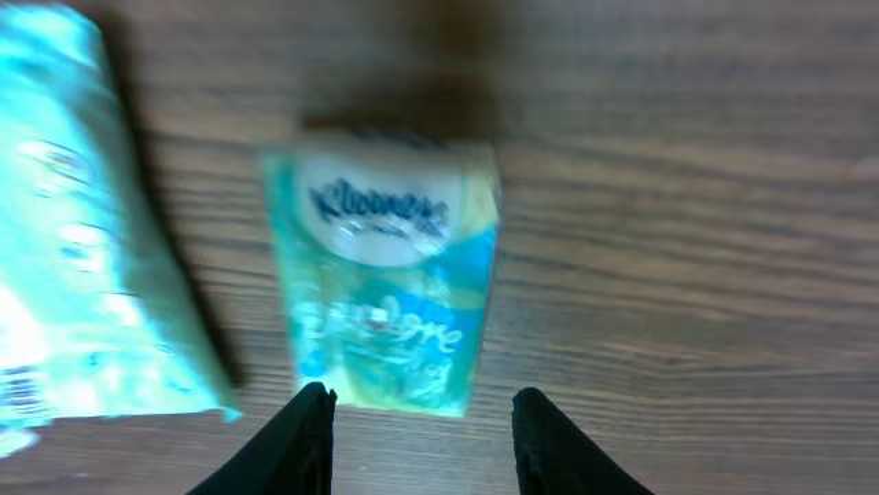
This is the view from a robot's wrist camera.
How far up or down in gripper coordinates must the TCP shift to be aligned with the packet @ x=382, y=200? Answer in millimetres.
It's 41 millimetres up.

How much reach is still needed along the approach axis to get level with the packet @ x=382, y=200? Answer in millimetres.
17 millimetres in the pointing direction.

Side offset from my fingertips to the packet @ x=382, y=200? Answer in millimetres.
That's 11 millimetres left.

